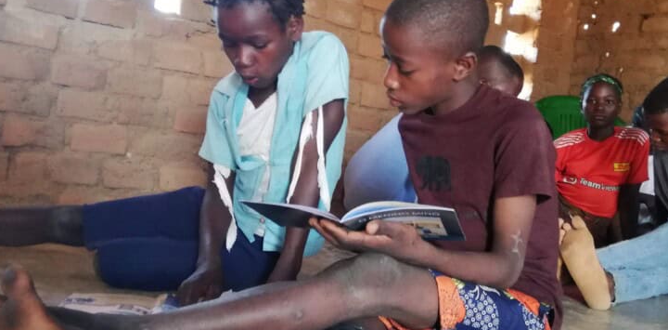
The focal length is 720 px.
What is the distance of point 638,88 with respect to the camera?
20.8ft

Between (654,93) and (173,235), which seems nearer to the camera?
(173,235)

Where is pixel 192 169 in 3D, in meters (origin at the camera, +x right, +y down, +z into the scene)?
(-0.76, 0.02, 3.91)

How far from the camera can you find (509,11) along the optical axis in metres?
6.02

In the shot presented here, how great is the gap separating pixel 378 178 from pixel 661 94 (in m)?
1.39

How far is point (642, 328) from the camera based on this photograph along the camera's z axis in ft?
8.60

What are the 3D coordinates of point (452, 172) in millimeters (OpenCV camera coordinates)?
(292, 18, 1764)

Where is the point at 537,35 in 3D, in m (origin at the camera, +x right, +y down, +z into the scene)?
(1.76, -1.12, 6.17)

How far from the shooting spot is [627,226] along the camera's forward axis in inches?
139

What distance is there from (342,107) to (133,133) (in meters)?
1.96

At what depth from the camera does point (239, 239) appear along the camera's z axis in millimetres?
2097

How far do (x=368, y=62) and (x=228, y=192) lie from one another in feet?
9.33

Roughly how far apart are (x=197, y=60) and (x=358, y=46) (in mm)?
1256

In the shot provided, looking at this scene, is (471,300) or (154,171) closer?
(471,300)

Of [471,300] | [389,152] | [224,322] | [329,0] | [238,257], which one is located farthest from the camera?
[329,0]

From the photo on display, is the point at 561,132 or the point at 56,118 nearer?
the point at 56,118

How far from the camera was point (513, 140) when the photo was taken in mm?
1638

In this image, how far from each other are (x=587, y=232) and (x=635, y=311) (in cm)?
43

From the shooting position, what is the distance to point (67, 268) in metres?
2.69

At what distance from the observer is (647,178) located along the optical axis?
340 centimetres

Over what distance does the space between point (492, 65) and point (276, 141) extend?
5.12 feet

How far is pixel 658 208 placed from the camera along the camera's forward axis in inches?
138

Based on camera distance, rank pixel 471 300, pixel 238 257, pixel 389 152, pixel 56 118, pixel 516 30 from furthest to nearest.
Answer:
pixel 516 30 > pixel 56 118 > pixel 389 152 > pixel 238 257 > pixel 471 300
